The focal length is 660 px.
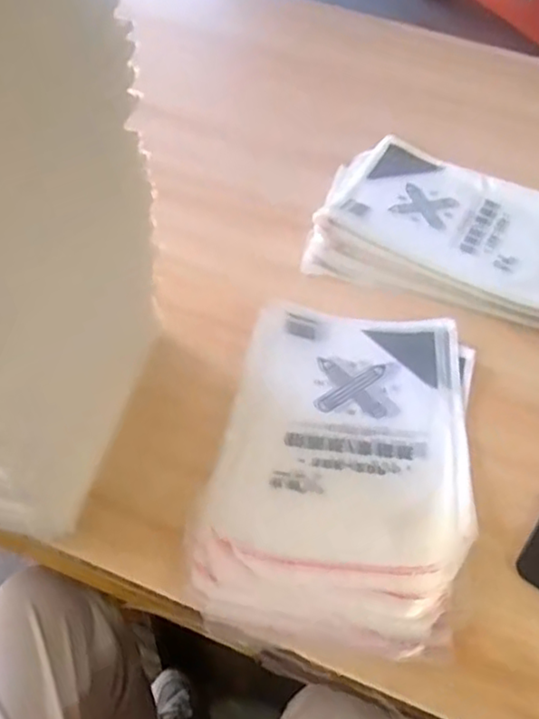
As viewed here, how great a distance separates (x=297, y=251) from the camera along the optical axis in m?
0.83

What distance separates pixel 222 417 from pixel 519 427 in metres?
0.30

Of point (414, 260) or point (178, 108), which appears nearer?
point (414, 260)

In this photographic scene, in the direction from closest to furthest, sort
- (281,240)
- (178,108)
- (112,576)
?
(112,576) → (281,240) → (178,108)

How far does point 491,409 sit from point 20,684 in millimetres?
518

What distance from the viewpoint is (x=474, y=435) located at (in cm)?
65.9

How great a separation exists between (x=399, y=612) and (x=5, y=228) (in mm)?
402

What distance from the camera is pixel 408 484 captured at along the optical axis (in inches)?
24.15

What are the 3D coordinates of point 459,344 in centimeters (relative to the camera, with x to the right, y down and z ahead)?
(21.1, -1.6, 72.3)

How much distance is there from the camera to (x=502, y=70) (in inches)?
42.65

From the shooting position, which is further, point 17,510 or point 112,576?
point 112,576

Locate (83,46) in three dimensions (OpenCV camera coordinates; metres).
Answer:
(-0.111, -0.188, 0.411)

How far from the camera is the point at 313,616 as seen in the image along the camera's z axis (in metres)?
0.53

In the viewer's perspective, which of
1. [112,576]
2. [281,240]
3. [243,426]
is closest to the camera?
[112,576]

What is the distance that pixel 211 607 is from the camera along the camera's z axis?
52.6cm

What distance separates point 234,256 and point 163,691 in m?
0.66

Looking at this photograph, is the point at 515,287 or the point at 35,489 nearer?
the point at 35,489

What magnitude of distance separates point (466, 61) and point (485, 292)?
0.52m

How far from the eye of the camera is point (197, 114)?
3.376 feet

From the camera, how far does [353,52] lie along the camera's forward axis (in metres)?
1.05

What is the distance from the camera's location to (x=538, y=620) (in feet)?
1.75

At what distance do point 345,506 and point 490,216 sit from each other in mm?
447

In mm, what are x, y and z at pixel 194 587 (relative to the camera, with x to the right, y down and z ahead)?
(-61, 185, 531)
